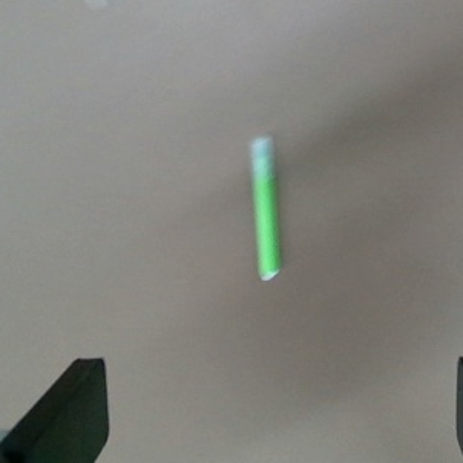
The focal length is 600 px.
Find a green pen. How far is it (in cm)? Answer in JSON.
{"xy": [265, 209], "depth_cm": 52.3}
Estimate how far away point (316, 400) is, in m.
0.60
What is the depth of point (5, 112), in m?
0.50
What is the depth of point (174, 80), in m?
0.49
